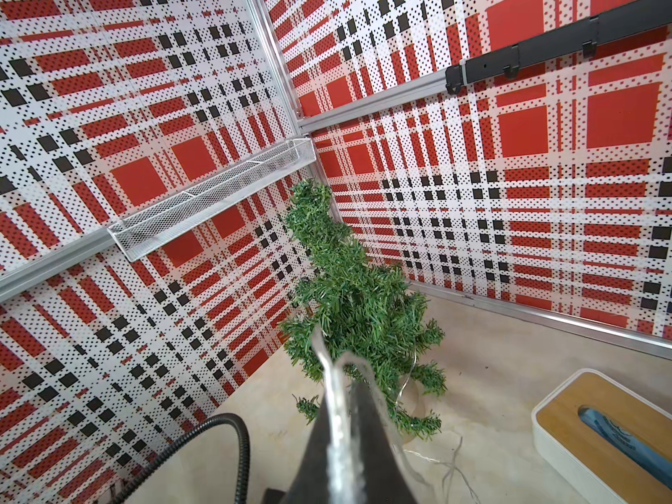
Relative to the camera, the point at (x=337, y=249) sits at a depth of three hundred forty-seven millimetres.
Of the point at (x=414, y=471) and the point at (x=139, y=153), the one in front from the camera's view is the point at (x=414, y=471).
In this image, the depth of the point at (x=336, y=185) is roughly eight hundred thirty-five millimetres.
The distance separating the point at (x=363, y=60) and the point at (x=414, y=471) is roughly six hundred eighty-seven millimetres.
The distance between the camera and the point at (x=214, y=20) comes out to six hundred twenty-five millimetres.
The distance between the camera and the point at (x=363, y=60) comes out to five hundred sixty-four millimetres.
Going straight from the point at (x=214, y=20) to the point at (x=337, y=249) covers six hundred fourteen millimetres.
